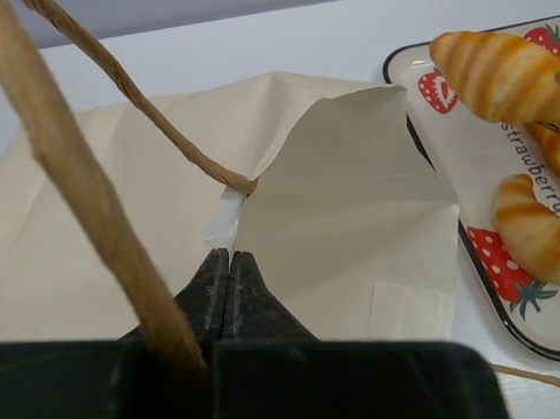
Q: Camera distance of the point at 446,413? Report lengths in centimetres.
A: 3.2
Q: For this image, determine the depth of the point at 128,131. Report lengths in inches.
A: 19.1
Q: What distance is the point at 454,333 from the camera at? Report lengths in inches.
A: 14.7
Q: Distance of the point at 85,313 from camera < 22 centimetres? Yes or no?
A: no
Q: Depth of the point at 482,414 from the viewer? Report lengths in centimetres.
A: 3.2
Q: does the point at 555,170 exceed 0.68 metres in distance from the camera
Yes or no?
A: no
